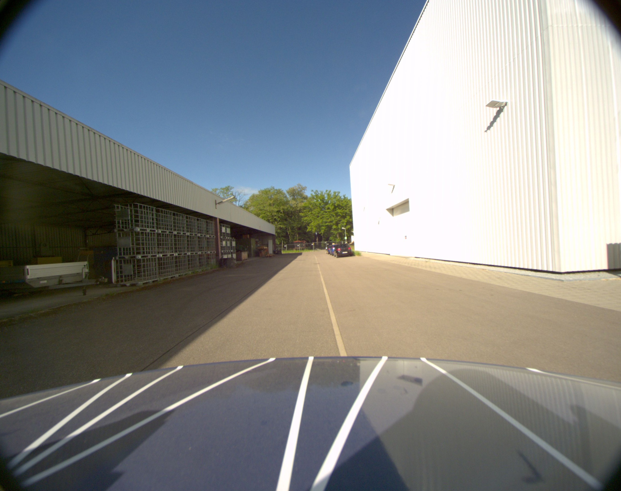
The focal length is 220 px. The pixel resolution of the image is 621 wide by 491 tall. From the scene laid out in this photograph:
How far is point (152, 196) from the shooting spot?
9.91 metres

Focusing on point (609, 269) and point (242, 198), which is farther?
point (242, 198)

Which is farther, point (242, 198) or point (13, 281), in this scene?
point (242, 198)

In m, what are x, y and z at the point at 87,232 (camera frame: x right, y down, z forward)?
(-21.45, -1.43, 20.88)

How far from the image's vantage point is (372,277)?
32.5ft

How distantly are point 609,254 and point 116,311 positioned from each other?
14127 millimetres

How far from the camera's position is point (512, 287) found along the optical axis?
239 inches

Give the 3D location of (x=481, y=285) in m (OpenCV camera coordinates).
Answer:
(5.14, 1.14, 6.59)

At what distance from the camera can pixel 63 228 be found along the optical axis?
18.9 metres

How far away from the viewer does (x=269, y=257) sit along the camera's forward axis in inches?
1229

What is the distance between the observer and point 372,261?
55.5ft

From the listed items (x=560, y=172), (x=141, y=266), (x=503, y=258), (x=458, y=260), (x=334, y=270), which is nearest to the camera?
(x=560, y=172)

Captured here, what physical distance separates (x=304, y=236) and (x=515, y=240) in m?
59.2

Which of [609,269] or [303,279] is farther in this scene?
[303,279]

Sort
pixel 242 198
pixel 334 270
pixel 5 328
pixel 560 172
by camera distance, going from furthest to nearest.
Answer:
1. pixel 242 198
2. pixel 334 270
3. pixel 560 172
4. pixel 5 328

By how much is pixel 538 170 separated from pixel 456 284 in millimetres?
4265

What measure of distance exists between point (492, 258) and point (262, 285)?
9.33 m

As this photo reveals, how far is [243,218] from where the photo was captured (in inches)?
904

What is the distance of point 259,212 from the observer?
5520cm

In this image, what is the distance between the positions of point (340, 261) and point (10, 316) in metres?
17.3

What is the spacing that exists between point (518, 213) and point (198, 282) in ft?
43.7

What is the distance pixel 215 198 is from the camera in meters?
16.5

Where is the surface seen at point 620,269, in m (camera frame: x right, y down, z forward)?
(8.81, 0.61, 6.22)
